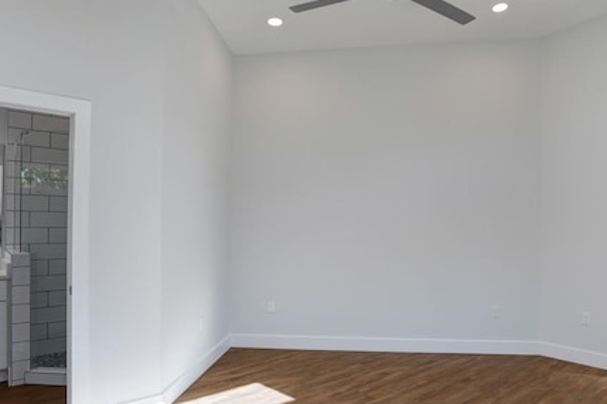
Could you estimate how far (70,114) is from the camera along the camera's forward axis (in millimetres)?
2833

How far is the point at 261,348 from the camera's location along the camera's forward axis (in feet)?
14.9

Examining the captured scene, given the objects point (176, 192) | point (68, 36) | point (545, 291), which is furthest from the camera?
point (545, 291)

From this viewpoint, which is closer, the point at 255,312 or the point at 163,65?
the point at 163,65

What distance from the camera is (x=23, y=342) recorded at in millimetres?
3628

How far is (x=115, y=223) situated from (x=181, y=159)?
0.78m

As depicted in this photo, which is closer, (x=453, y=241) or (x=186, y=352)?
(x=186, y=352)

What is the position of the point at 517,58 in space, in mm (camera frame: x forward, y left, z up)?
(4269, -2263, 1502)

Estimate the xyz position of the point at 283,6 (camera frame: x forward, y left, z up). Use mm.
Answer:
(3846, 156, 1731)

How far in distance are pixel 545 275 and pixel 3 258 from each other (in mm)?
5252

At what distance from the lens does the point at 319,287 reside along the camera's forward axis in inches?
179

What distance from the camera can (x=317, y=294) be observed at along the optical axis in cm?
454

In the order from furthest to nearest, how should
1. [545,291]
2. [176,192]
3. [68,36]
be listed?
[545,291] → [176,192] → [68,36]

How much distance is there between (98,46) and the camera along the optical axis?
2.95 metres

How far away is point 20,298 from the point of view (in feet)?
12.0

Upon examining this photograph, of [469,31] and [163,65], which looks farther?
[469,31]

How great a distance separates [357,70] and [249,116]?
4.27 feet

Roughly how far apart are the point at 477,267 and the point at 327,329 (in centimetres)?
175

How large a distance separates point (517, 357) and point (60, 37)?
15.3 ft

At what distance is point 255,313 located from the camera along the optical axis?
4655 mm

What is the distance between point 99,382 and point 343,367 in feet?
6.64

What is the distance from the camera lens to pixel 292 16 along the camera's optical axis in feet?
13.1

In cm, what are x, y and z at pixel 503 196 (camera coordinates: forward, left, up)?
(421, -211, 6)
